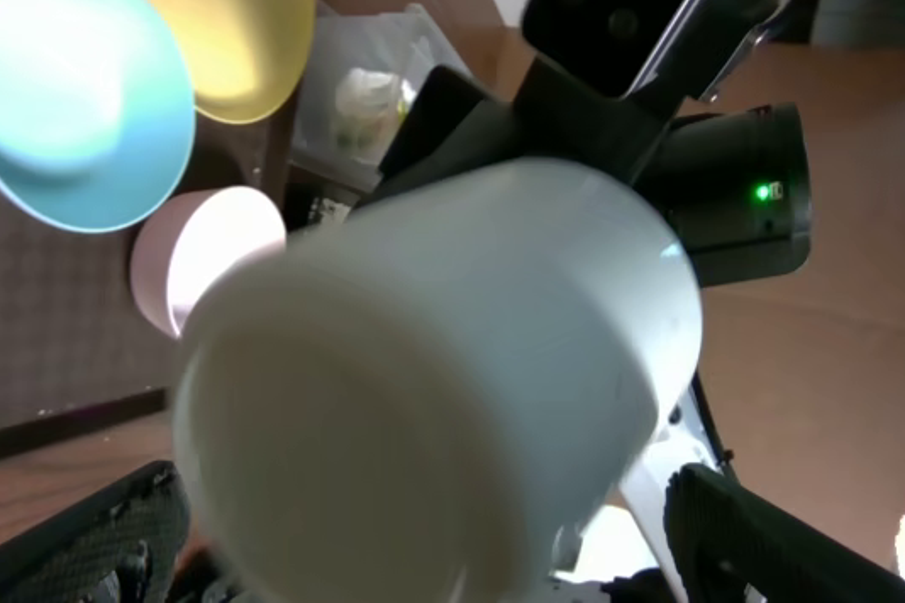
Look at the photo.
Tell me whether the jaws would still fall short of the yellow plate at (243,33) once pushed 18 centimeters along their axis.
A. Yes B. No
A
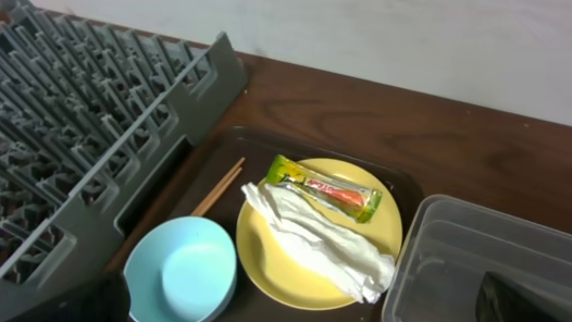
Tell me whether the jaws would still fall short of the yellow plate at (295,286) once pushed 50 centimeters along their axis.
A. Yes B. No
B
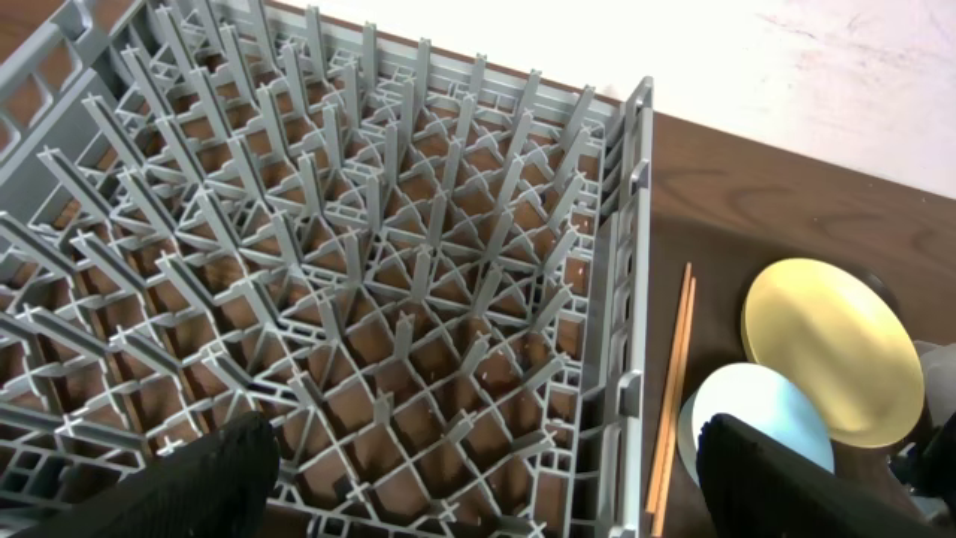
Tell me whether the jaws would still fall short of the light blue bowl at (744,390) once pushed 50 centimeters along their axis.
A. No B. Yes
A
